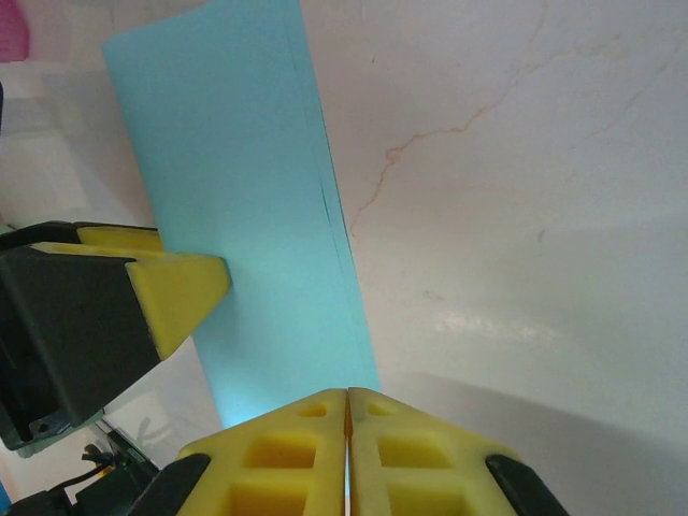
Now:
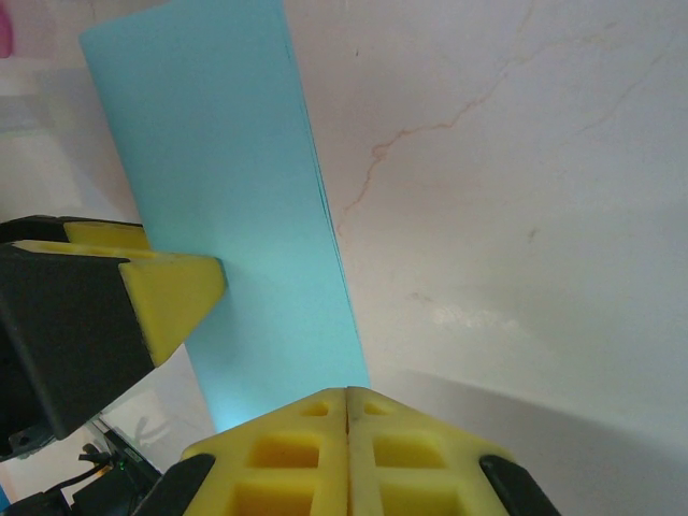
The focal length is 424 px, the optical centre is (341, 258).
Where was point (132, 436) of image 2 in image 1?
[135, 437]
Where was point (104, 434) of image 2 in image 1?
[107, 435]
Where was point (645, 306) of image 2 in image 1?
[650, 304]
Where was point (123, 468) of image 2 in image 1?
[125, 468]
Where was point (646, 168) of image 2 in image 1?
[651, 171]
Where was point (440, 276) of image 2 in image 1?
[450, 275]
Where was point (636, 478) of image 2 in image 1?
[641, 472]
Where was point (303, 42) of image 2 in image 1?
[320, 49]
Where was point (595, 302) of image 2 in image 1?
[601, 300]
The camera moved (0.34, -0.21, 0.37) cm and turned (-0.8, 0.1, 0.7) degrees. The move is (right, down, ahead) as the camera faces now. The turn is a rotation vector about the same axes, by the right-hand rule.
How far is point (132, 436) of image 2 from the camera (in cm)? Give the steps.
In image 1: (135, 437)
Lens distortion: small
With the camera's turn undone = (135, 437) rotated by (0.8, -0.1, -0.7) degrees = (137, 433)
Parallax in x = 137 - 132 = 5 px, too small to triangulate
Estimated depth: about 47.1 cm
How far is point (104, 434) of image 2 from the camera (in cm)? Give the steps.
In image 1: (107, 435)
Lens distortion: small
With the camera's turn undone = (107, 435) rotated by (0.8, -0.1, -0.7) degrees = (110, 431)
Parallax in x = 110 - 104 = 6 px, too small to triangulate
Estimated depth: about 54.5 cm
